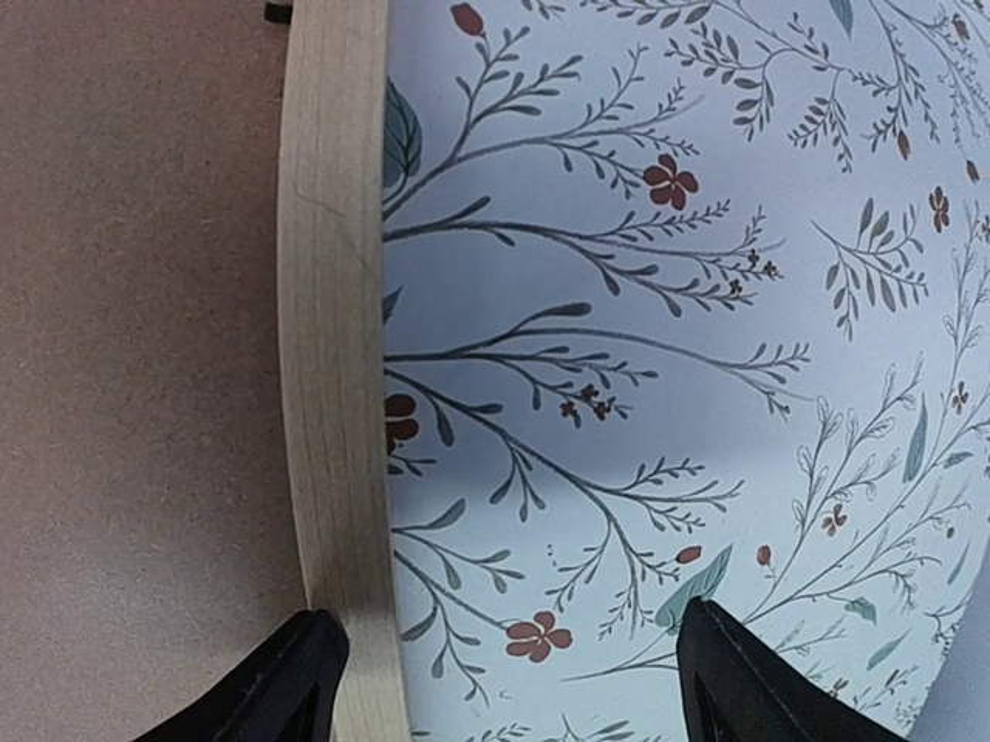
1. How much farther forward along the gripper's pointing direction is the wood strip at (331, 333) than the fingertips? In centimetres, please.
2.0 cm.
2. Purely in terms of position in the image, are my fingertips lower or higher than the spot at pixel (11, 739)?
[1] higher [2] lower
1
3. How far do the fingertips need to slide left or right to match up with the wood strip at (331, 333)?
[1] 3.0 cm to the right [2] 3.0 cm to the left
2
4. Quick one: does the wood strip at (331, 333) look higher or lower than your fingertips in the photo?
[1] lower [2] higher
2
